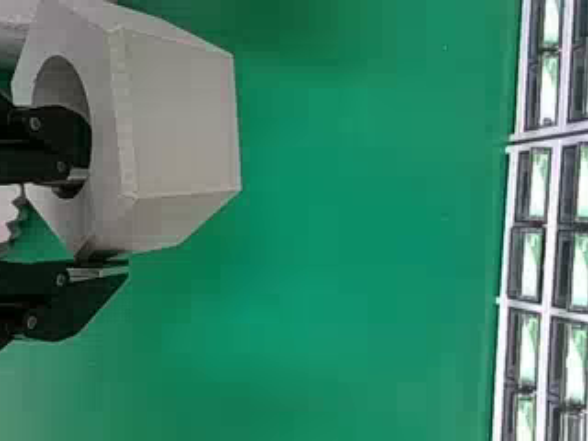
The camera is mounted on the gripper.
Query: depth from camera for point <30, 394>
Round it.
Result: 8 inches
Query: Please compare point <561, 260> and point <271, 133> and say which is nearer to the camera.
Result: point <271, 133>
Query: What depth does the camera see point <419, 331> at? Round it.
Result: 14 inches
